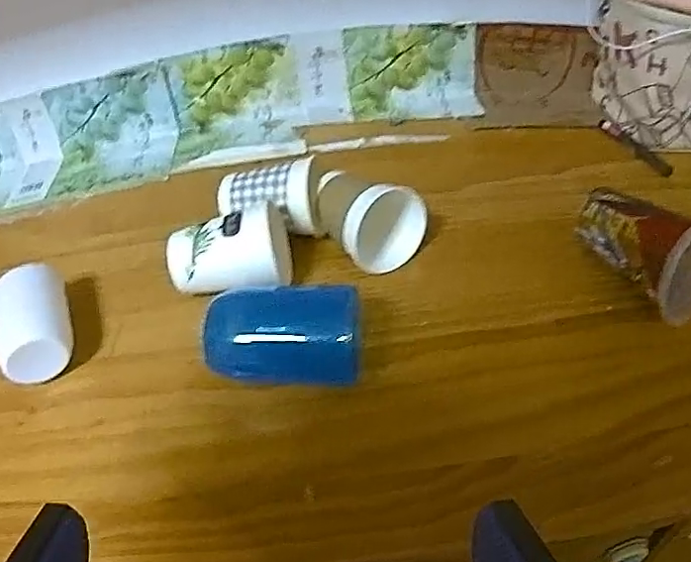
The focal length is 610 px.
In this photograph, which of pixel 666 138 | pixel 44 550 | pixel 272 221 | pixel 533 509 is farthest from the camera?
pixel 666 138

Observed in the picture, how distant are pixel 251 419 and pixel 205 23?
1.493 ft

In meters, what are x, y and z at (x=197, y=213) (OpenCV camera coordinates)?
(-0.142, -0.067, 0.578)

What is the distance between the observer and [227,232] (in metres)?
0.45

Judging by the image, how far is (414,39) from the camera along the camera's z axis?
66.7cm

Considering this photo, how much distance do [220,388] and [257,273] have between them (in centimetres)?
9.0

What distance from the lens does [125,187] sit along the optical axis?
24.84 inches

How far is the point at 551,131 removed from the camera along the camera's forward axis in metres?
0.66

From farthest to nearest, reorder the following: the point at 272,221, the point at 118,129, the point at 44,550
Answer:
the point at 118,129 → the point at 272,221 → the point at 44,550

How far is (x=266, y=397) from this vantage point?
1.336 ft

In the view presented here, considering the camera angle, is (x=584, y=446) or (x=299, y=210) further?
(x=299, y=210)

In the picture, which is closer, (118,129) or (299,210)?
(299,210)

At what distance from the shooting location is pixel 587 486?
1.118 feet

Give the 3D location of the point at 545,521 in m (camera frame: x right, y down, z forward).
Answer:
(0.121, 0.138, 0.326)

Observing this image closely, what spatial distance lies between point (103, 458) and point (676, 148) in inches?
25.93

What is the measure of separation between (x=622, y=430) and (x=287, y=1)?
1.756 feet

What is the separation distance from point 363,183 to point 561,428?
237mm

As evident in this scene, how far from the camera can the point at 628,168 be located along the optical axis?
0.60 m

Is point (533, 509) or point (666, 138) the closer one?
point (533, 509)

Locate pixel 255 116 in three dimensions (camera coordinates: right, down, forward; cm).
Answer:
(-10.4, -19.8, 71.0)

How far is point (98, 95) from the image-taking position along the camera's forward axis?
0.66 m

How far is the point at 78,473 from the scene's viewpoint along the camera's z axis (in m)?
0.37

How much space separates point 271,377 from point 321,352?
0.134 ft
